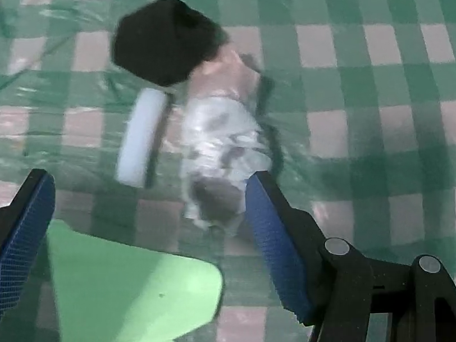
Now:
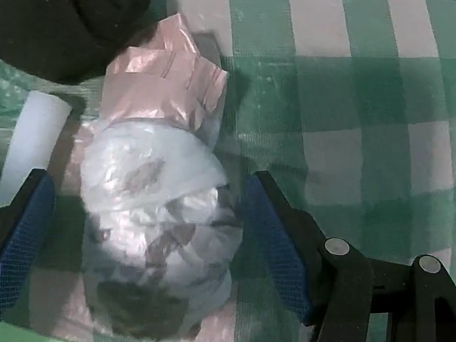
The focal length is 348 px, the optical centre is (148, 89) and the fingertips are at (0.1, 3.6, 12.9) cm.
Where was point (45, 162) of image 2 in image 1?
[152, 134]
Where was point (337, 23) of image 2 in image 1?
[328, 47]
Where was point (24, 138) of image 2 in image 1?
[139, 119]
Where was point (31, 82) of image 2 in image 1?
[139, 85]
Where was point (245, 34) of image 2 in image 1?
[271, 56]
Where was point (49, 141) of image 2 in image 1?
[156, 120]
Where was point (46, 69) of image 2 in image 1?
[159, 76]
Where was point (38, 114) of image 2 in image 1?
[149, 102]
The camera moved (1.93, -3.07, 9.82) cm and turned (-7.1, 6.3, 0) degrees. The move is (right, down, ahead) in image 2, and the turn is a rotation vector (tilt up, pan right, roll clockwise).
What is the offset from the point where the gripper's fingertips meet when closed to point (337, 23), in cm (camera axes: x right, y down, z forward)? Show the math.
Same point in image 1: (328, 47)
Lens distortion: too large to triangulate
Depth by eye: about 14.7 cm
Right of the camera: about 9.0 cm
Down from the camera: about -3.1 cm
From the fingertips = (right, down, depth) - fingertips = (9.0, -3.1, 14.7) - (0.1, 3.6, 12.9) = (8.9, -6.7, 1.8) cm
Between the fingers? no
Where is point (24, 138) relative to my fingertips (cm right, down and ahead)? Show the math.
Same point in image 1: (139, 119)
Lens distortion: too large to triangulate
Depth by eye: about 13.5 cm
Right of the camera: about -5.1 cm
Down from the camera: about 2.0 cm
From the fingertips = (right, down, depth) - fingertips = (-5.1, 2.0, 13.5) - (0.1, 3.6, 12.9) = (-5.2, -1.6, 0.6) cm
Between the fingers? no
